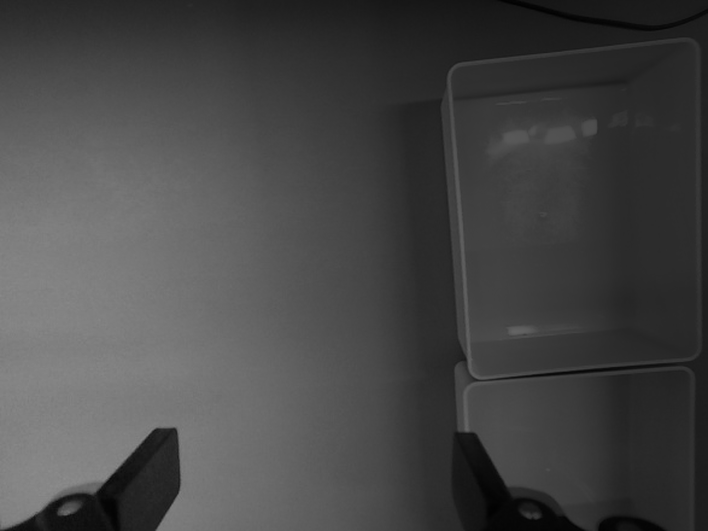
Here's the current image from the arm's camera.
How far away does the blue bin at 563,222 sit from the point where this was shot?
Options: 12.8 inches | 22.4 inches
22.4 inches
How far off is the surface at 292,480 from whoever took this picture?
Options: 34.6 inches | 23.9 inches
23.9 inches
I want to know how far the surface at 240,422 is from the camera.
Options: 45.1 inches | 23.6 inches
23.6 inches
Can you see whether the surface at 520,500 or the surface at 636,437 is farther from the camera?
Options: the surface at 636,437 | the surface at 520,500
the surface at 636,437
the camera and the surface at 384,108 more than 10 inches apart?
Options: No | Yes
Yes
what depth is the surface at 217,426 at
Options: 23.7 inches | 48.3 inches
23.7 inches
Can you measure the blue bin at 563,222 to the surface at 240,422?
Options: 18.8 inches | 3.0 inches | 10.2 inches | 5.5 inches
18.8 inches
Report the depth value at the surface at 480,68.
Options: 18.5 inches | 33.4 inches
18.5 inches
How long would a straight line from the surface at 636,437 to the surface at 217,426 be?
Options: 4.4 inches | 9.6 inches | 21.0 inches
21.0 inches
